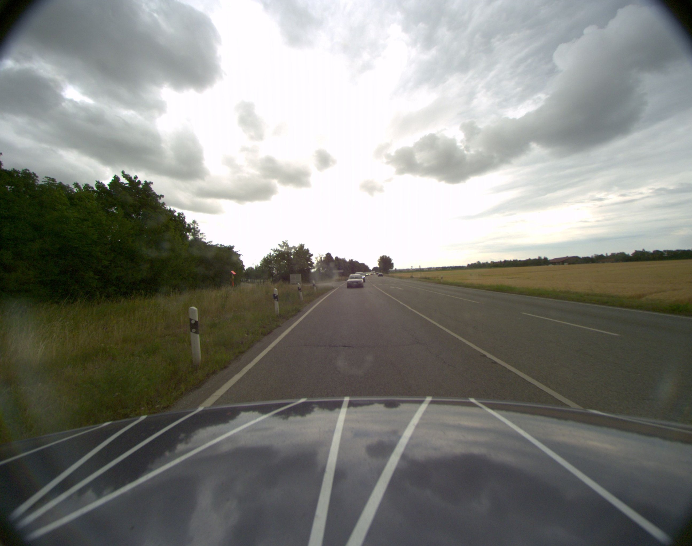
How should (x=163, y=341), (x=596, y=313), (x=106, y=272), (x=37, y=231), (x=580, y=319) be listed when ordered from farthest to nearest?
(x=106, y=272) → (x=37, y=231) → (x=596, y=313) → (x=580, y=319) → (x=163, y=341)

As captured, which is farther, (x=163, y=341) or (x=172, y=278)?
(x=172, y=278)

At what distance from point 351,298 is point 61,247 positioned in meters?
14.4

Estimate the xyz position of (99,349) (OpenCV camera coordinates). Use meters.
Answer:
(-5.30, 1.58, 5.19)

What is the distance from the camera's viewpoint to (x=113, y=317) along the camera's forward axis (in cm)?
940

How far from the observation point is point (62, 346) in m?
5.18

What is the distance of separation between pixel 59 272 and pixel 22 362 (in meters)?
9.99

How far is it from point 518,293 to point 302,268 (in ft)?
174

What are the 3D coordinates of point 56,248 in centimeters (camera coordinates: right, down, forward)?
(-1264, -117, 1056)

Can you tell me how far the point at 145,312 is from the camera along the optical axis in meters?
9.58

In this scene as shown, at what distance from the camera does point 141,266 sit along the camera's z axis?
48.4 feet

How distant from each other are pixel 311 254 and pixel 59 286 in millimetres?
53188

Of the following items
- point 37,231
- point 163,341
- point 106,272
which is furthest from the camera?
point 106,272

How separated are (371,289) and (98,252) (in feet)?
59.8

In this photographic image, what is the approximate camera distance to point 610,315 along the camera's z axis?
27.1ft

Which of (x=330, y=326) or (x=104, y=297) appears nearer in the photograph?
(x=330, y=326)

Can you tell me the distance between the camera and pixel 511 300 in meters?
12.7

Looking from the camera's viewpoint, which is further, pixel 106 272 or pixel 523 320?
pixel 106 272

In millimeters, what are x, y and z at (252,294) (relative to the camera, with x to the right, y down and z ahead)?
(-6708, 1326, 17274)

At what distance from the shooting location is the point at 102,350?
5238 mm

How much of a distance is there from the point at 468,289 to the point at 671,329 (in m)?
14.4

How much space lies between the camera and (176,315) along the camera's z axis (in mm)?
9860

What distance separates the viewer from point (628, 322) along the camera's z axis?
23.6 feet
